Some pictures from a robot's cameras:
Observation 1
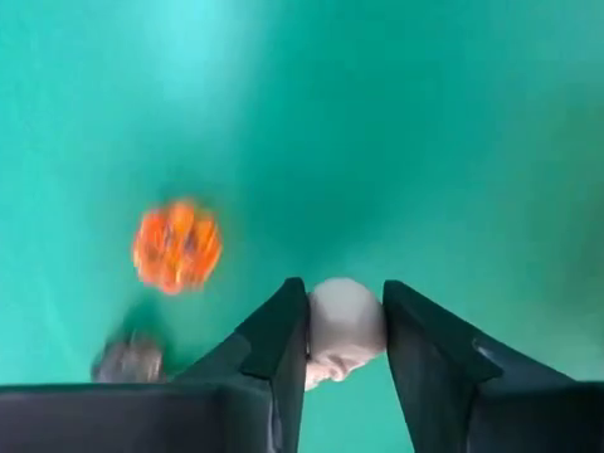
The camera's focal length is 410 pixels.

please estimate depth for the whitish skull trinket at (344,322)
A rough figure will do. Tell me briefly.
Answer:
Approximately 0.09 metres.
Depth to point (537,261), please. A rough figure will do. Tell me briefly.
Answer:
Approximately 0.14 metres.
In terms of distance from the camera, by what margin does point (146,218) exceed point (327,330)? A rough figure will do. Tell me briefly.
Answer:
It's 0.04 metres deeper.
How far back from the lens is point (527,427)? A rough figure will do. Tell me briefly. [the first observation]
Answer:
Roughly 0.05 metres from the viewpoint.
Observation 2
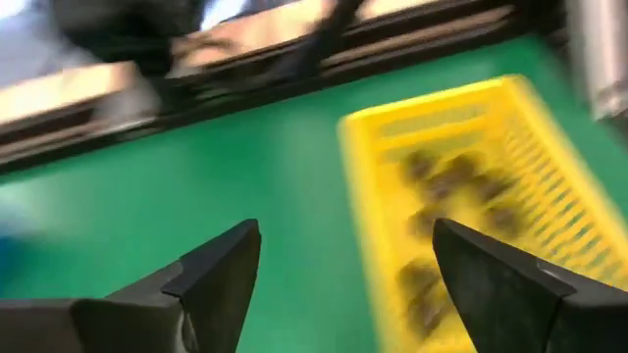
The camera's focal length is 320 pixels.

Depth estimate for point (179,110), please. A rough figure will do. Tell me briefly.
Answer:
Close to 0.32 metres.
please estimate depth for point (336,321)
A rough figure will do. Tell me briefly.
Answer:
Somewhere near 0.20 metres.
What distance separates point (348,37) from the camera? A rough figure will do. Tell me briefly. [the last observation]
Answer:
It's about 0.33 metres away.
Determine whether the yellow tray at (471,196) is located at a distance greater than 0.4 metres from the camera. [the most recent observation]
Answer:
Nope
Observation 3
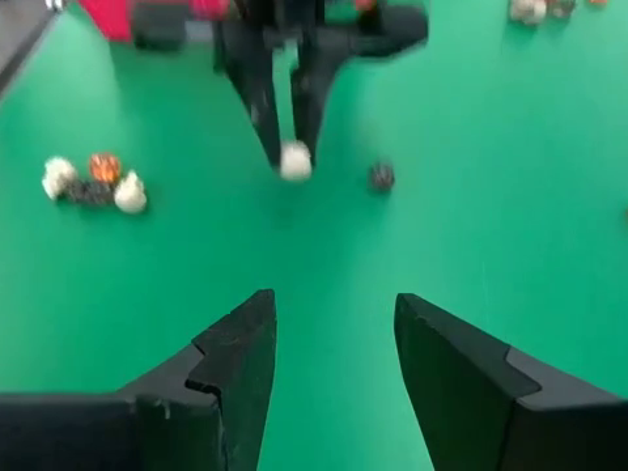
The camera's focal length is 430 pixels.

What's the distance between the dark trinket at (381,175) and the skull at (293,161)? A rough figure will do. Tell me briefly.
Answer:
They're about 0.08 metres apart.
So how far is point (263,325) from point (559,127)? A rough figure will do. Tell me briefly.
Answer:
They're about 0.38 metres apart.
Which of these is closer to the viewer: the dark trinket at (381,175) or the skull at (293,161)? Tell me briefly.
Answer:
It looks like the skull is nearer.
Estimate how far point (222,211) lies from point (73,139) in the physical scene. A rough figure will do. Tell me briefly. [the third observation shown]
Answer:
Roughly 0.17 metres in a straight line.
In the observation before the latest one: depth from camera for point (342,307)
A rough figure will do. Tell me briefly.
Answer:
Estimated at 0.20 metres.
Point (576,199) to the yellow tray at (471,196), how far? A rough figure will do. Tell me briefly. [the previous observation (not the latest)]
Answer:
It comes to 0.06 metres.
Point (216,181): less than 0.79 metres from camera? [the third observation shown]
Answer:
Yep
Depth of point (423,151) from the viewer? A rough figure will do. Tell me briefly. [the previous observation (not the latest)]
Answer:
Estimated at 0.24 metres.
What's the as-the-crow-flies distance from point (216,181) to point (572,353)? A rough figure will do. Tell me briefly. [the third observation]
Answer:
Close to 0.27 metres.
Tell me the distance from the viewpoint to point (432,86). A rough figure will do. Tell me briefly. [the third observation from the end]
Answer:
Somewhere near 0.11 metres.
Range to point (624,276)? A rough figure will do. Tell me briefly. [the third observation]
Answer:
0.29 metres, roughly.
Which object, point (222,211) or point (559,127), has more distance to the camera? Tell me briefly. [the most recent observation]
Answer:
Point (559,127) sits farther back.
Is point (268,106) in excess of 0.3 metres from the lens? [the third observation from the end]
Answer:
Nope
